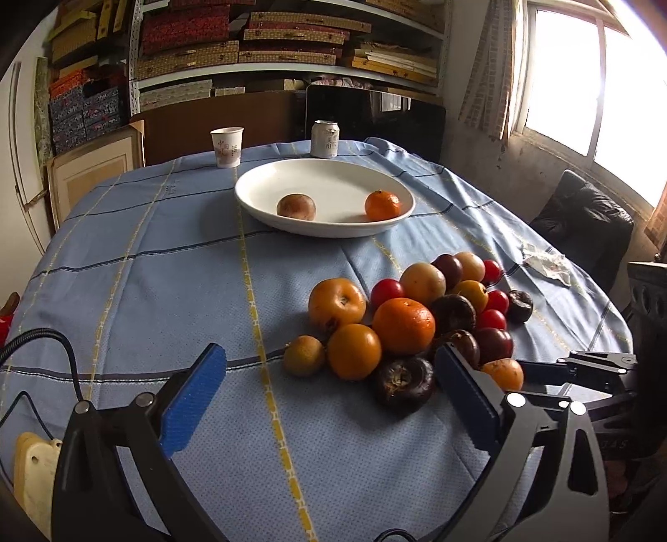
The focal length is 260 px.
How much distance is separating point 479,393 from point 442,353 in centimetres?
3.2

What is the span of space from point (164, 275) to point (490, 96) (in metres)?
1.73

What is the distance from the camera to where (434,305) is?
20.6cm

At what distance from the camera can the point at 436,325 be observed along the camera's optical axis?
7.83 inches

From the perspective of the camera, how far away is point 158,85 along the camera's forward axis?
2.664ft

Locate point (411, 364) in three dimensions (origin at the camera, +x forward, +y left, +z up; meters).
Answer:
(0.164, -0.054, -0.064)

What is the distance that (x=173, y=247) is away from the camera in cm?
26.5

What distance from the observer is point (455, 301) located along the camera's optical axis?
0.20 metres

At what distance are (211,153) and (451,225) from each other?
1.902 feet

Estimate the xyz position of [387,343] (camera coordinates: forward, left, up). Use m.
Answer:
(0.172, -0.038, -0.050)

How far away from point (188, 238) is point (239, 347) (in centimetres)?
17.8

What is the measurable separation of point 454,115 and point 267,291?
6.072ft

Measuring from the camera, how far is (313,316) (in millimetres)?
189

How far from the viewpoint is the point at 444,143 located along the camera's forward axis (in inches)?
62.34

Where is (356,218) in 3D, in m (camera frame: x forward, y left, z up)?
(0.345, -0.031, 0.071)

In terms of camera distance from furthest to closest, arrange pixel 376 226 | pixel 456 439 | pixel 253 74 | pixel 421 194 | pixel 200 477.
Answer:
pixel 253 74
pixel 421 194
pixel 376 226
pixel 456 439
pixel 200 477

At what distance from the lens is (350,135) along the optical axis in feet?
4.25

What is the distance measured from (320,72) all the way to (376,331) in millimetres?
1536

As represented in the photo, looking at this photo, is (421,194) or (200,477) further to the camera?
(421,194)

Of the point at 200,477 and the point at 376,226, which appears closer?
the point at 200,477

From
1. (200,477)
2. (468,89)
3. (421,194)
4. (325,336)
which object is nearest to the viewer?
(200,477)

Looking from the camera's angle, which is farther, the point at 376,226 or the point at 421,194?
the point at 421,194

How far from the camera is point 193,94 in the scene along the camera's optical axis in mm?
941
